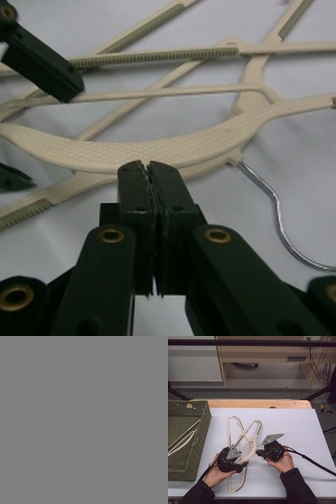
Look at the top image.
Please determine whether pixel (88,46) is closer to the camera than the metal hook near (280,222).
No
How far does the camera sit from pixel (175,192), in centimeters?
8.4 centimeters
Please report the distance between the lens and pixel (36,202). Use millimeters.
161 millimeters
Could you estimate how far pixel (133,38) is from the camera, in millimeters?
232 millimeters
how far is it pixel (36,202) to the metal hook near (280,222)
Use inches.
5.2 inches
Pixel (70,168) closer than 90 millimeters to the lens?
No
